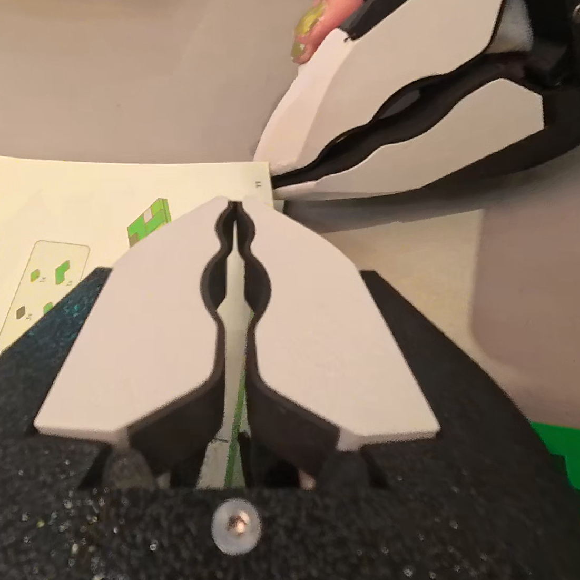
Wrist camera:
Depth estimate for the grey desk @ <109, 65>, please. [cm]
18.9 centimetres

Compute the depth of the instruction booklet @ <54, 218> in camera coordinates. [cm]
16.2 centimetres

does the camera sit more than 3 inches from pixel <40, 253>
Yes

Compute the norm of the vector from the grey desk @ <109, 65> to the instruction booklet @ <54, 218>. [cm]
8.8 centimetres

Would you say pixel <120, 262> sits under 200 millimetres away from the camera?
Yes

